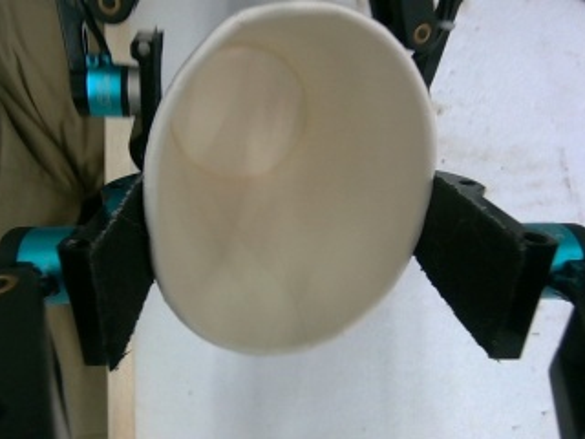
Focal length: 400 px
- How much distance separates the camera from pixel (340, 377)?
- It's roughly 21.6 cm from the lens.
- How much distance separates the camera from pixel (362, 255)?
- It's roughly 11.8 cm from the lens.
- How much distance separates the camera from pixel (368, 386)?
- It's roughly 21.8 cm from the lens.
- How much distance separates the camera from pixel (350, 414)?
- It's roughly 21.4 cm from the lens.
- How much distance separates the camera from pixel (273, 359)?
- It's roughly 21.2 cm from the lens.
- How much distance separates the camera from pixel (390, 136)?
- It's roughly 11.0 cm from the lens.
